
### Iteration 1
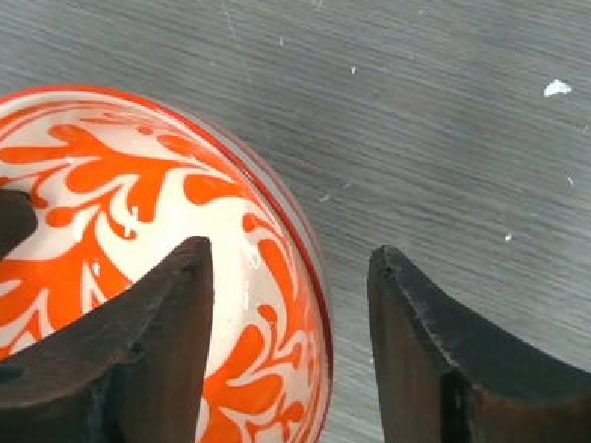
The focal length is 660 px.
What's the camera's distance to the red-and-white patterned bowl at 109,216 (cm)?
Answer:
19
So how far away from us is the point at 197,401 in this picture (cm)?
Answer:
13
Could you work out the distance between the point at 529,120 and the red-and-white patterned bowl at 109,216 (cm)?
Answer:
17

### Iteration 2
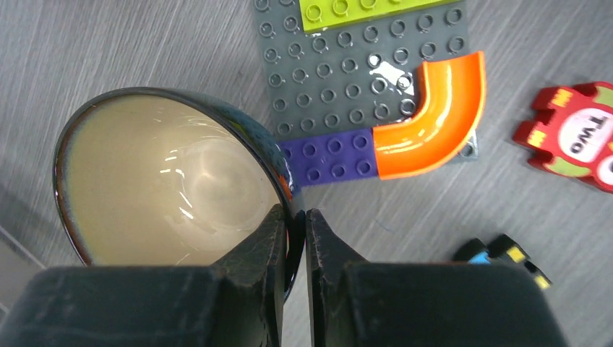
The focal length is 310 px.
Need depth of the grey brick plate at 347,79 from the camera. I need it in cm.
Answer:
19
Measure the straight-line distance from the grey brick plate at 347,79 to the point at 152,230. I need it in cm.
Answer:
14

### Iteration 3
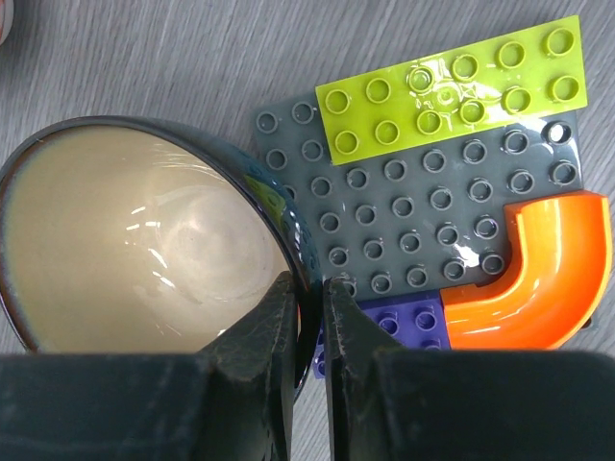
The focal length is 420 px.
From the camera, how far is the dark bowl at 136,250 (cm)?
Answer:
18
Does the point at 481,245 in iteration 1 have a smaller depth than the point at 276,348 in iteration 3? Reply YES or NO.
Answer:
NO
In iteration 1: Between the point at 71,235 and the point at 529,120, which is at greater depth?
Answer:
point at 529,120
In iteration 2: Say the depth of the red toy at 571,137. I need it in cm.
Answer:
18
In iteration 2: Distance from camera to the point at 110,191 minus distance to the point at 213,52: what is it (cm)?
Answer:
-6
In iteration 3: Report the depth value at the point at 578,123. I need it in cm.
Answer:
16
